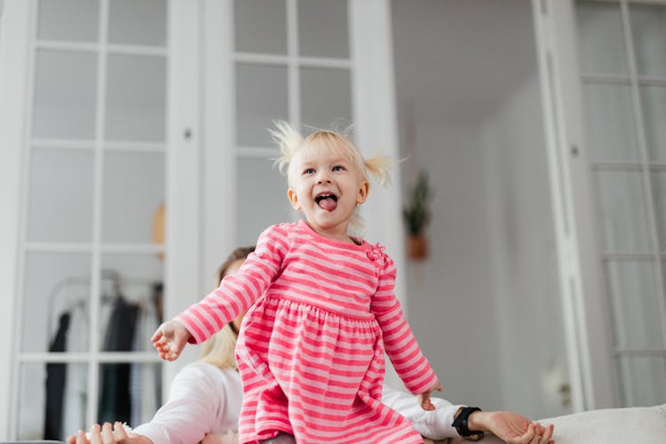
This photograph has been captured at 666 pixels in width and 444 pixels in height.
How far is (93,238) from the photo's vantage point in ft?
7.85

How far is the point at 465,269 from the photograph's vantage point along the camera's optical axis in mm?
4941

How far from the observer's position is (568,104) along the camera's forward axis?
2.84m

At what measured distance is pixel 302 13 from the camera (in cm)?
274

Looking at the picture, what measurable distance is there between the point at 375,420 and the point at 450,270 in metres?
3.76

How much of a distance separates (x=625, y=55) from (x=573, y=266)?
0.97 meters

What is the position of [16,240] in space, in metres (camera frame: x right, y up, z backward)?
(-1.03, -0.06, -2.31)

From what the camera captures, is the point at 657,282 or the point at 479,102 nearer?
the point at 657,282

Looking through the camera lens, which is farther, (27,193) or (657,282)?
(657,282)

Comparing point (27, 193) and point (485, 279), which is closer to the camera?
point (27, 193)

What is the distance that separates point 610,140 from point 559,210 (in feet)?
1.26

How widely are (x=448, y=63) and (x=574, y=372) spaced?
2.24 meters

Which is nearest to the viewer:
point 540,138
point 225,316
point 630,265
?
point 225,316

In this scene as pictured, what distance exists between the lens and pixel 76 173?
96.3 inches

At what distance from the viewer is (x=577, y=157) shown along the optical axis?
280 cm

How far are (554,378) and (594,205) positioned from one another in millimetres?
1773

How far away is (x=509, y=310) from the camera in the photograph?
478 centimetres

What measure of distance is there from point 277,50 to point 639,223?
1594 mm

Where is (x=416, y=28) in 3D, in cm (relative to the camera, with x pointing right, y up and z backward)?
(45, 105, -389)

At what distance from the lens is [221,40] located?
2.59 m

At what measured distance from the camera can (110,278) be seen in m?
2.38

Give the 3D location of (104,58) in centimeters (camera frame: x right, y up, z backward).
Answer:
(-81, 58, -254)

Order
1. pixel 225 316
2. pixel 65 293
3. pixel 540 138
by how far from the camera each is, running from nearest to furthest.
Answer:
pixel 225 316, pixel 65 293, pixel 540 138
